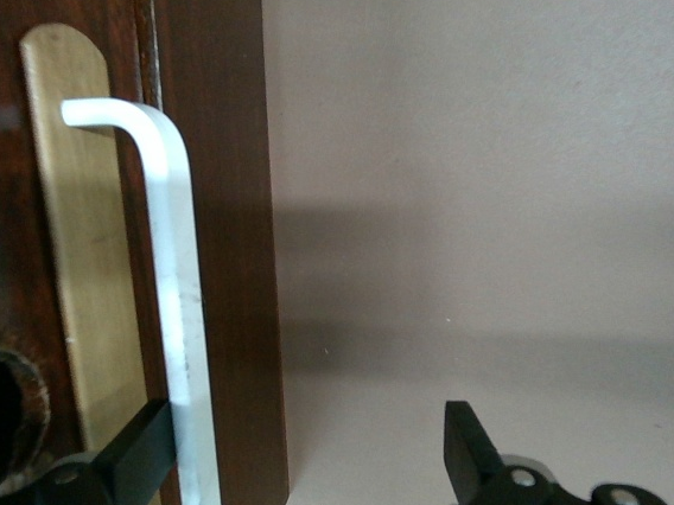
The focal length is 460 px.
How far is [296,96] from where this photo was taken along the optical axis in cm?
27.2

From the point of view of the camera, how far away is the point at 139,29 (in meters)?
0.157

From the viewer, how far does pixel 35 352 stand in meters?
0.123

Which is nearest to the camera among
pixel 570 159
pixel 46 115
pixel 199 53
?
pixel 46 115

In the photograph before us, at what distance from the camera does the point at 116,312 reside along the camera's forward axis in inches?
5.86

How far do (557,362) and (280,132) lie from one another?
211 mm

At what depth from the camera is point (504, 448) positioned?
0.281 meters

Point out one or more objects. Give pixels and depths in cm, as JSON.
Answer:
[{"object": "light brass-coloured backplate", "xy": [80, 261], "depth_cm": 13.4}, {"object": "bare brown table cover", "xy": [488, 200], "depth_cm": 25.5}]

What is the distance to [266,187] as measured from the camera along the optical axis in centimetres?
27.8

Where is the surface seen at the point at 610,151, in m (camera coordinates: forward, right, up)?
(0.234, 0.141, 0.052)

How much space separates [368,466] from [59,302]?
0.797ft

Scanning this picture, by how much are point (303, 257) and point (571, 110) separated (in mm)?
171

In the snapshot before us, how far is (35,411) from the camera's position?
0.123 m

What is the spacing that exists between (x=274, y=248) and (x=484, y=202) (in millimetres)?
130

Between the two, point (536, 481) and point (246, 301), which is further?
point (246, 301)

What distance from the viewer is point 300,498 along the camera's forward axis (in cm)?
32.8

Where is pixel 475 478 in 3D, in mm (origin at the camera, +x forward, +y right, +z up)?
(115, 35, -57)

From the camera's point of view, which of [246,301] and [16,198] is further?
[246,301]
